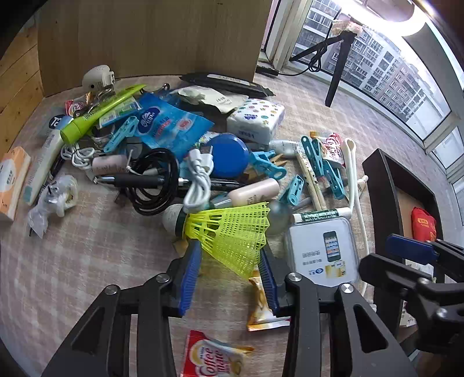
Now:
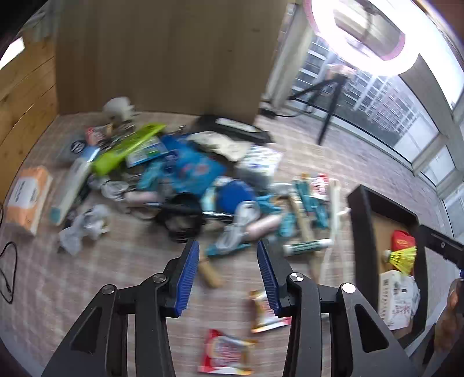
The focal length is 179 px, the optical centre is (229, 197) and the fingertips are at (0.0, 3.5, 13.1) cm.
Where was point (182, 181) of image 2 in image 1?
[158, 140]
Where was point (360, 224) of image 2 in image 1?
[379, 197]
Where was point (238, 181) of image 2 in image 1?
[229, 135]
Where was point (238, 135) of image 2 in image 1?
[231, 89]
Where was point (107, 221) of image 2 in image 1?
[72, 194]
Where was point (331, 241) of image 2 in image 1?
[350, 212]
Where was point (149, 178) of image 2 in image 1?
[117, 139]
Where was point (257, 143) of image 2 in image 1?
[254, 96]
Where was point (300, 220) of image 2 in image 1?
[311, 186]
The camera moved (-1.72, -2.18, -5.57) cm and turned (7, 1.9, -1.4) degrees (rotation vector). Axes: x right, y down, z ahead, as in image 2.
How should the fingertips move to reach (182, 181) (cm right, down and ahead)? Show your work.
Match in image 1: (158, 140)
Lens distortion: too large to triangulate
Depth: about 22.8 cm
Right of the camera = (x - centre x) * depth / focal length = (182 - 229) * 22.8 / 179 = -6.0 cm
Down from the camera = (y - centre y) * depth / focal length = (181 - 197) * 22.8 / 179 = -2.0 cm
Offset = (right, down, depth) - fingertips = (-6.0, -2.0, 22.8) - (0.0, 3.5, 13.1) = (-6.0, -5.5, 9.7) cm
Between the fingers? no
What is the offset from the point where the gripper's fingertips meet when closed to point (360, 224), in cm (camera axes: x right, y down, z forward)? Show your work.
Match in image 1: (379, 197)
Lens distortion: too large to triangulate
Depth: about 25.5 cm
Right of the camera: about 23.7 cm
Down from the camera: about 5.0 cm
Offset = (right, down, depth) - fingertips = (23.7, 5.0, 25.5) - (0.0, 3.5, 13.1) = (23.7, 1.5, 12.4) cm
Between the fingers? no
